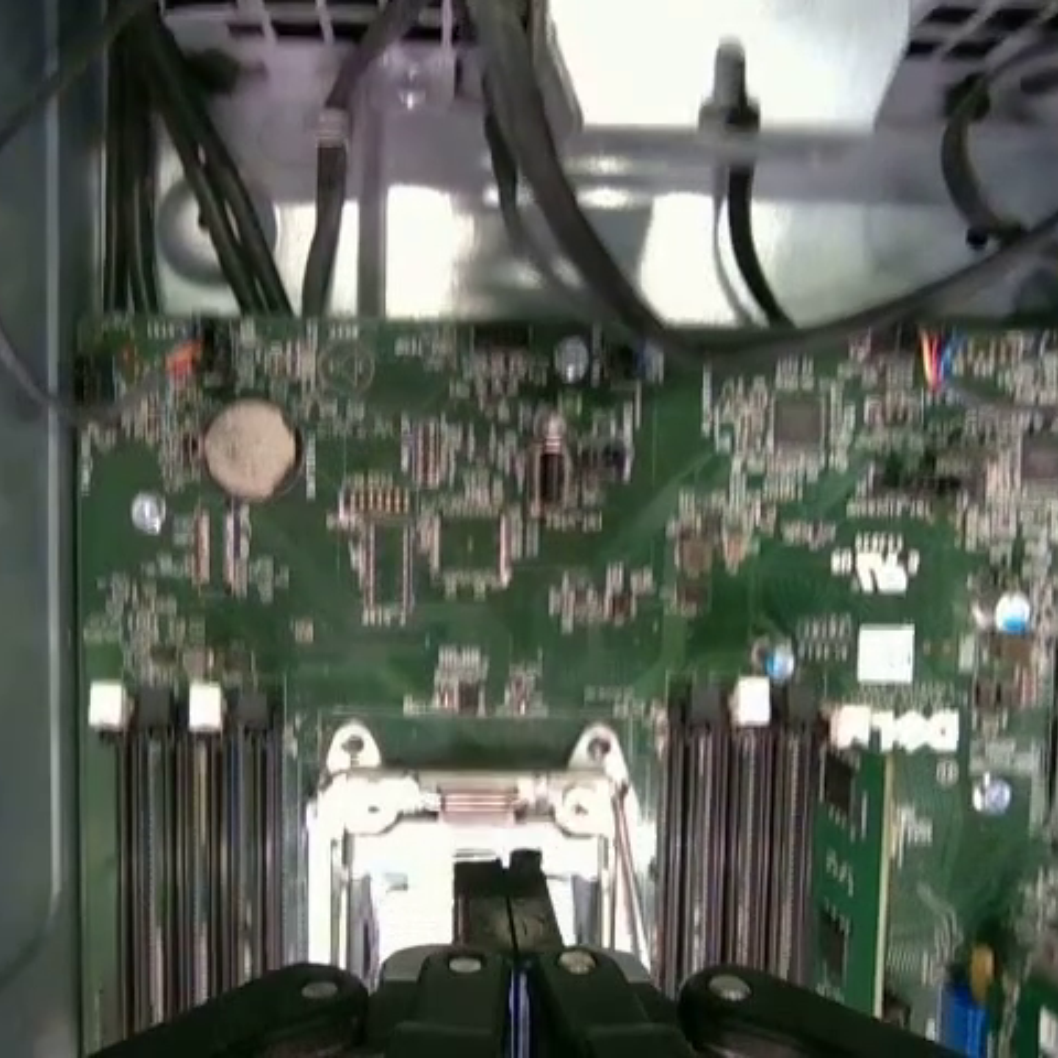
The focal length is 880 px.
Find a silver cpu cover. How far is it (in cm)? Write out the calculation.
Position in the image: (391, 827)
Endpoints: (307, 851), (633, 851)
Span in the image = 633 − 307 = 326 px
Real span ≈ 7.4 cm
Distance from the camera = focal length × real span ÷ span in the image = 880 × 7.4 ÷ 326 = 20.0 cm
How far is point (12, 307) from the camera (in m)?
0.17
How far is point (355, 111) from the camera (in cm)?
20.7
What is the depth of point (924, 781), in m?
0.20
